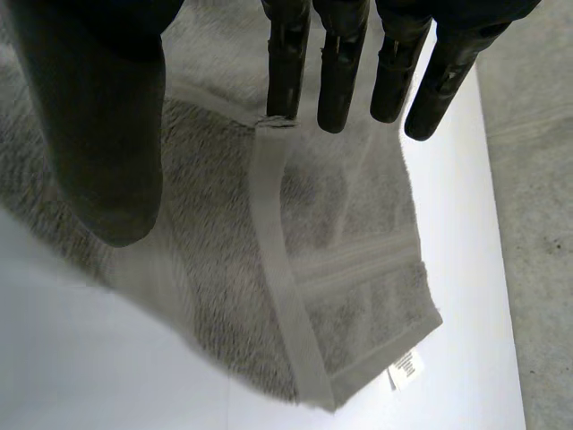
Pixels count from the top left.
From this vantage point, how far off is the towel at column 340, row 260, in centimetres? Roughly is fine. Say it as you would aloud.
twenty-seven centimetres
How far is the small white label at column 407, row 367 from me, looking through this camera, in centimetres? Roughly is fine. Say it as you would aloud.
thirty-two centimetres
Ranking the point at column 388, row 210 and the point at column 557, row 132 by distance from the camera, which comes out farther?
the point at column 557, row 132
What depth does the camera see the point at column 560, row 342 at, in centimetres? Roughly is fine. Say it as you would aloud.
fifty-two centimetres
